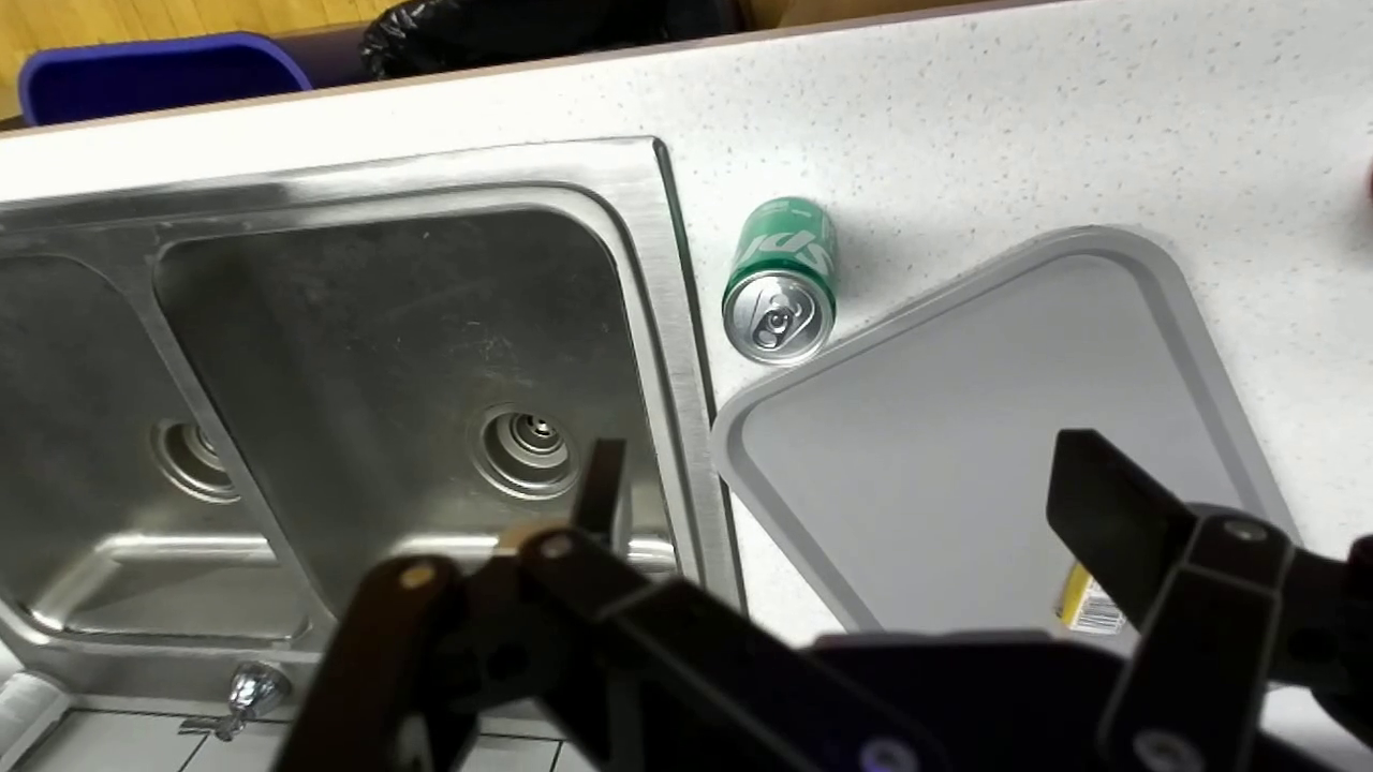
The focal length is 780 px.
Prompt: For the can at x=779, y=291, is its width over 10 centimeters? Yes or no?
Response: no

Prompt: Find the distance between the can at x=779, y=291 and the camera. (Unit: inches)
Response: 14.9 inches

